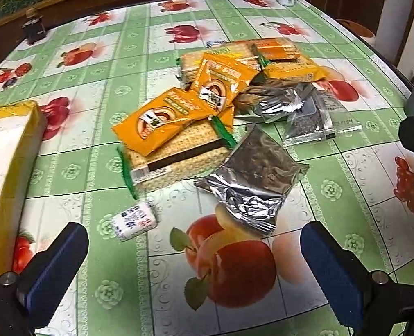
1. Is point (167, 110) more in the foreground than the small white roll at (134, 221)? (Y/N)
N
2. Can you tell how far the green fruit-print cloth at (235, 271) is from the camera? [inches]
7.0 in
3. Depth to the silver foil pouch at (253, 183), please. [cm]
19.5 cm
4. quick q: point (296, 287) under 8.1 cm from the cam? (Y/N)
N
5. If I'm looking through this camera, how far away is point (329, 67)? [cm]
34.6 cm
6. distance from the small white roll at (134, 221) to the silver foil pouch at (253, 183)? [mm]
97 mm
